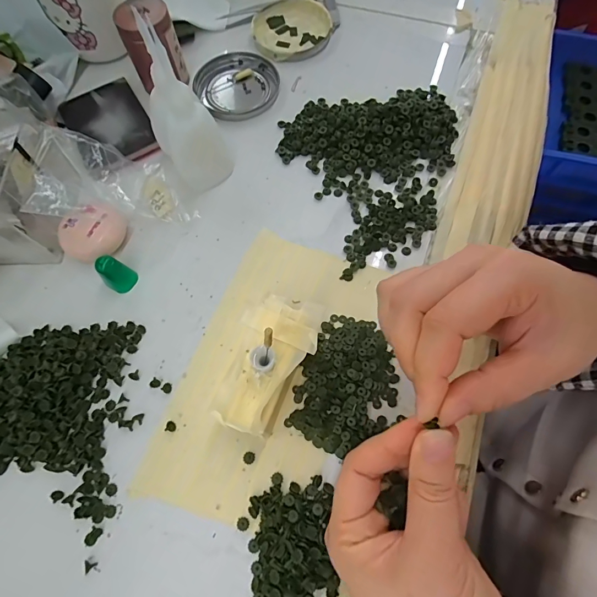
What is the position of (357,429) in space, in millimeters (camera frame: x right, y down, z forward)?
(38, 83, 242)

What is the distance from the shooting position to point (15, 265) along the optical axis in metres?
0.300

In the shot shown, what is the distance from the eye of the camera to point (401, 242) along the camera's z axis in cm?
29.5

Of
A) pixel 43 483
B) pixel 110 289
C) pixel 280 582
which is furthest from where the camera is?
pixel 110 289

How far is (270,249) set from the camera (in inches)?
11.73

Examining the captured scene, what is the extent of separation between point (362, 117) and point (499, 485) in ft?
1.050

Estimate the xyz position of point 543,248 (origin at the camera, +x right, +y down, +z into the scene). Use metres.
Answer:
(0.147, -0.030, 0.229)

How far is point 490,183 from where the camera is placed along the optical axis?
0.304m

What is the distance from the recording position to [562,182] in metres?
0.760

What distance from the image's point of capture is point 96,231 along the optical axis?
0.286 meters

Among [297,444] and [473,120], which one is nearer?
[297,444]

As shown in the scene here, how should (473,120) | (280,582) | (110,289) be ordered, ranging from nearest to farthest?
(280,582)
(110,289)
(473,120)

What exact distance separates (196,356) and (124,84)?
10.94 inches

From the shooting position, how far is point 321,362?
260 mm

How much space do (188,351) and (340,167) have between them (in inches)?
7.61

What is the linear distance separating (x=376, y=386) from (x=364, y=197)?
0.502 feet

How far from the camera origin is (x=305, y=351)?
234mm

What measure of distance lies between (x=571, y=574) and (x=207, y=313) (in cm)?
26.0

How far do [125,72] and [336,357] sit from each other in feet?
1.126

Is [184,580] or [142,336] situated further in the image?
[142,336]

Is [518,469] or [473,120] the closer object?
[518,469]

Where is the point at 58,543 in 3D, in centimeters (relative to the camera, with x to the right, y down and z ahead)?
(-14.4, 14.8, 22.9)

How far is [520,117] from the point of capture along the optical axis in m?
0.336
